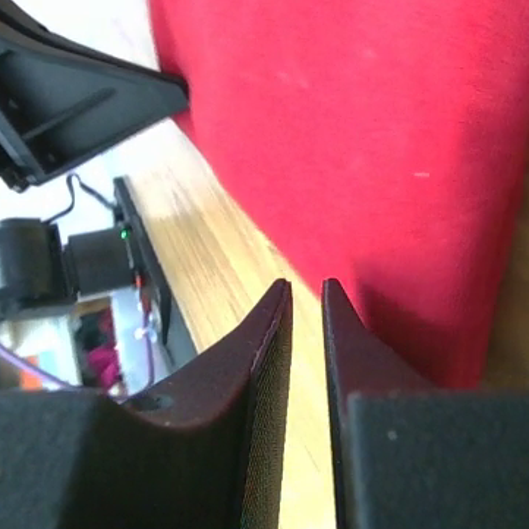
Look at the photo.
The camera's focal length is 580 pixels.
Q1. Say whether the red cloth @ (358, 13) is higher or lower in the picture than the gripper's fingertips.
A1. higher

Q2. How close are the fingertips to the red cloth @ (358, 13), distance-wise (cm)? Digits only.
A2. 7

